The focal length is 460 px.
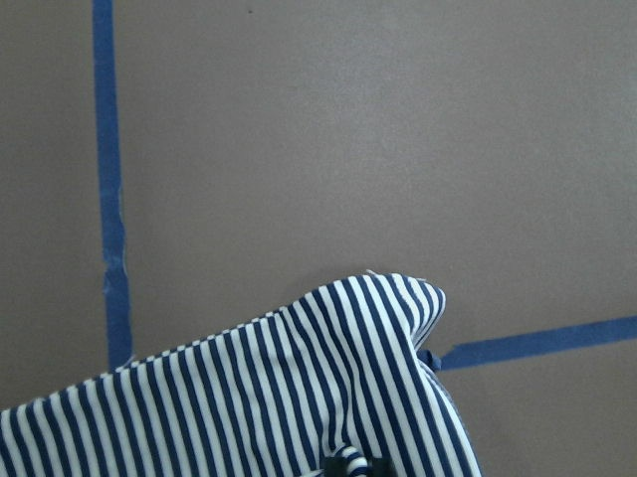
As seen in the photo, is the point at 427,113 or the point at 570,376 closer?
the point at 570,376

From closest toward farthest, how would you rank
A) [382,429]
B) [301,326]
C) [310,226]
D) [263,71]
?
[382,429]
[301,326]
[310,226]
[263,71]

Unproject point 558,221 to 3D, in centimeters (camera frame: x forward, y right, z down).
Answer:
(22.1, 11.5, -0.8)

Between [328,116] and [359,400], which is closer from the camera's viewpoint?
[359,400]

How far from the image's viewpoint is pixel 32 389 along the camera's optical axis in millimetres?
183

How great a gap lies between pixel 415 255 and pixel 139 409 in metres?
0.132

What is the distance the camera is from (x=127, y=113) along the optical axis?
8.65 inches

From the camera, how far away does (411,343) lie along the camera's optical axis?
174 mm

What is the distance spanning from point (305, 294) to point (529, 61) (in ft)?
0.571

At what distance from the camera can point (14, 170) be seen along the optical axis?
20.7 centimetres

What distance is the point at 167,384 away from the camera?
0.181m

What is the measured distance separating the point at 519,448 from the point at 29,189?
0.239m

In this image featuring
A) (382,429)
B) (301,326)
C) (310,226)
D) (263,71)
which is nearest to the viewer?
(382,429)

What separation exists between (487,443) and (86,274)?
183mm

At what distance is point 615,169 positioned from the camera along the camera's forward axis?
0.232 meters

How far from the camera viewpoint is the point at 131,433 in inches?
6.91

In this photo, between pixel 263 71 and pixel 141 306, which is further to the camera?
pixel 263 71

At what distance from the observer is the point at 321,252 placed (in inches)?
8.18

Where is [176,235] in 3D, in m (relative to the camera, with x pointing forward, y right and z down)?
(0.205, -0.064, -0.001)

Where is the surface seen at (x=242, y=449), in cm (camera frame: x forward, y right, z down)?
(17.5, -2.9, 8.1)

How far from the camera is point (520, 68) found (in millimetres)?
244

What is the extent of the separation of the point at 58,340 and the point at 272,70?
15.8 centimetres

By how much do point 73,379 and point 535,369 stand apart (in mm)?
194
